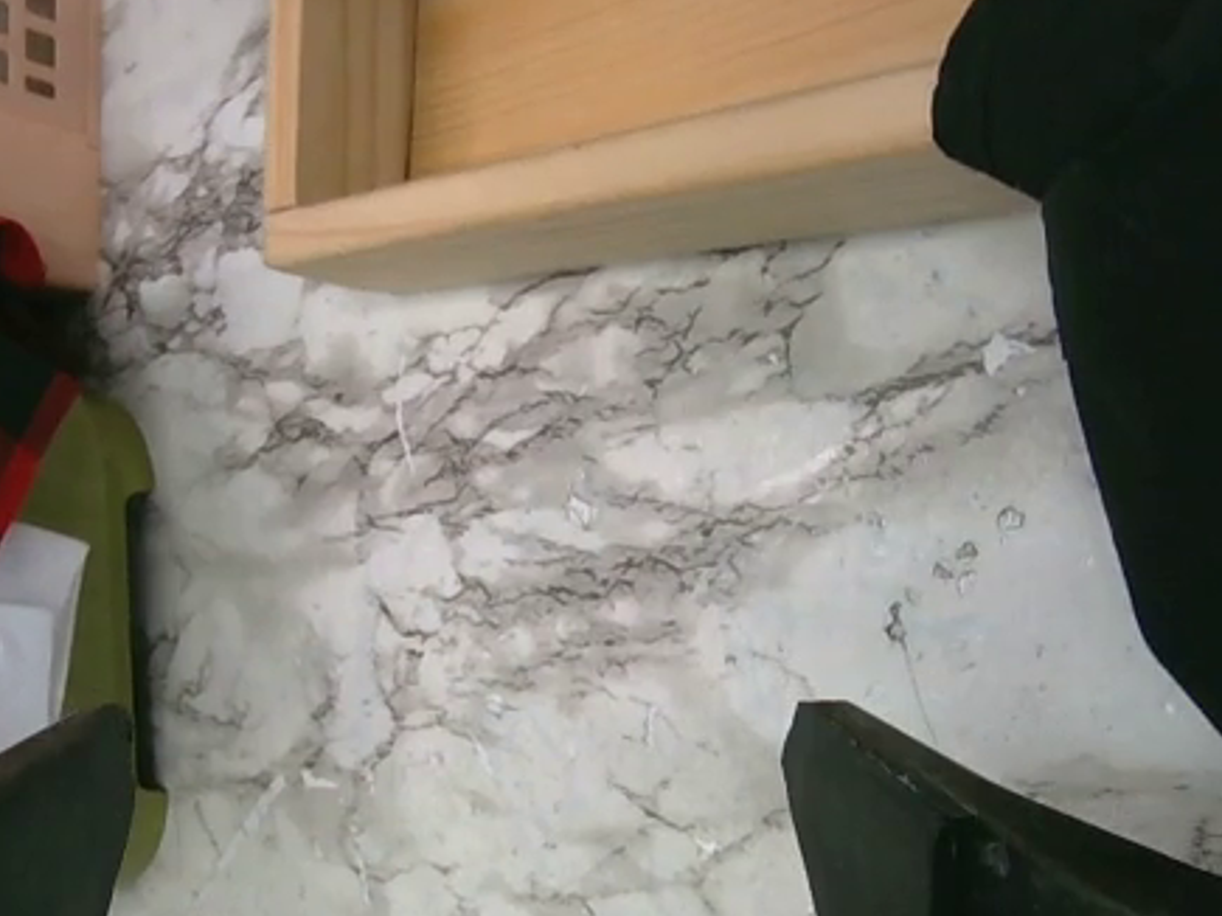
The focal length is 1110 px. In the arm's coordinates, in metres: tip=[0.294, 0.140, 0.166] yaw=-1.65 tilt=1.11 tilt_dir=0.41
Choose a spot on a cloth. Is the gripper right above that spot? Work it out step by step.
Cloth: at (1184, 80)
Going straight down, the gripper lands at: (909, 671)
Error right in the picture ≈ 0.074 m
Error up in the picture ≈ 0.091 m
Picture right, in the arm's axes = (cos(yaw), sin(yaw)) = (cos(-1.65), sin(-1.65)) = (-0.079, -0.997)
Picture up, in the arm's axes = (-sin(yaw), cos(yaw)) = (0.997, -0.079)
Move = error right × picture right + error up × picture up = 0.074 × (-0.079, -0.997) + 0.091 × (0.997, -0.079) = (0.085, -0.081) m
Goal = tip + move = (0.294, 0.140) + (0.085, -0.081) = (0.379, 0.059) m
Length of the move = √(0.085² + (-0.081)²) = 0.117 m
Lined up (within 0.02 m)? 0.117 ≥ 0.02, so no
